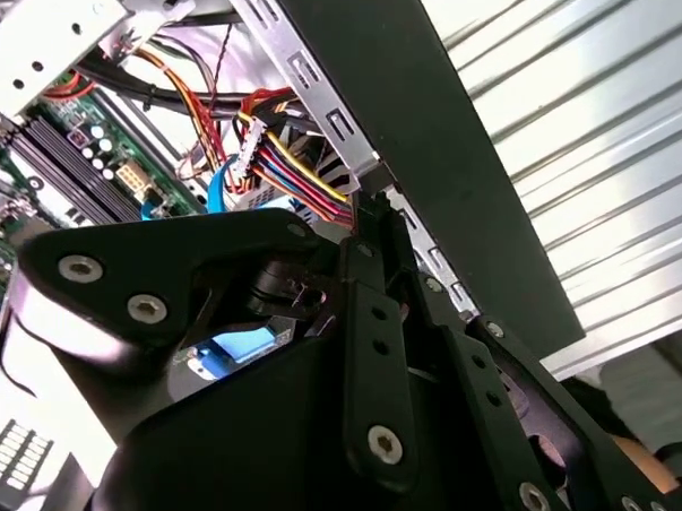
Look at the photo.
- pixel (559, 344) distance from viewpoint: 21.5 cm
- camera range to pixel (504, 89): 32.2 cm
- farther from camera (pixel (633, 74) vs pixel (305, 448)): Pixel (633, 74)
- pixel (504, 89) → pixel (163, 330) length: 32.1 cm
